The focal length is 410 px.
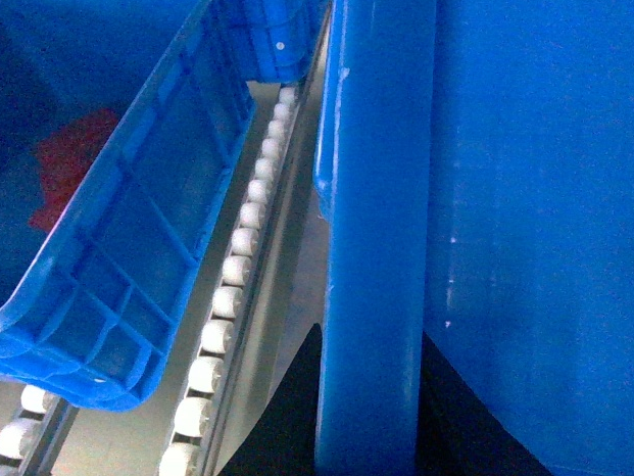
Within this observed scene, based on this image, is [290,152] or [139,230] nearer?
[139,230]

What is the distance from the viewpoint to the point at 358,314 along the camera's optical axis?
0.068m

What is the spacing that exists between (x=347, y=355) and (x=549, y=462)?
206 millimetres

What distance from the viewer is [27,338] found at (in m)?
0.221

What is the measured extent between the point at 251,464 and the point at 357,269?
34mm

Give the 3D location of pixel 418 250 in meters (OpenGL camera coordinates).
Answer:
(0.017, -0.002, -0.069)

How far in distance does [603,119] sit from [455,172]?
0.283 ft

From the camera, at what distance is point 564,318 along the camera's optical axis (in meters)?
0.213

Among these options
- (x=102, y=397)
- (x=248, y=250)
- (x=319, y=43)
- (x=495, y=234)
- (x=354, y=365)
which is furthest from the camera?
(x=319, y=43)

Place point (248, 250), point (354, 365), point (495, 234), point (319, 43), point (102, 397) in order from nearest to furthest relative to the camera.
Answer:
point (354, 365), point (495, 234), point (102, 397), point (248, 250), point (319, 43)

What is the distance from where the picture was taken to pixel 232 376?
0.365 meters

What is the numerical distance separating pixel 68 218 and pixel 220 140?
226 mm

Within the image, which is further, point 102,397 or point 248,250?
point 248,250

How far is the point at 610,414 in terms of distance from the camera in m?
0.196

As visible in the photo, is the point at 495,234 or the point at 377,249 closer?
the point at 377,249

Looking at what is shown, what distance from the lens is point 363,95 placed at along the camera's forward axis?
7.2 centimetres

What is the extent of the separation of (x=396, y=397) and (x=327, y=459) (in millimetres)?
15

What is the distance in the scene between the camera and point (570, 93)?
229 mm

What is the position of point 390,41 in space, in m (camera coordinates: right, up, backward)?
(0.013, 0.035, -0.073)

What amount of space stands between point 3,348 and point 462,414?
9.68 inches

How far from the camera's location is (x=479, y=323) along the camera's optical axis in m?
0.209

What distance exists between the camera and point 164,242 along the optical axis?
0.355m

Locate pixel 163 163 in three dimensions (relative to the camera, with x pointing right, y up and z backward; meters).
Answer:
(-0.127, 0.061, -0.345)
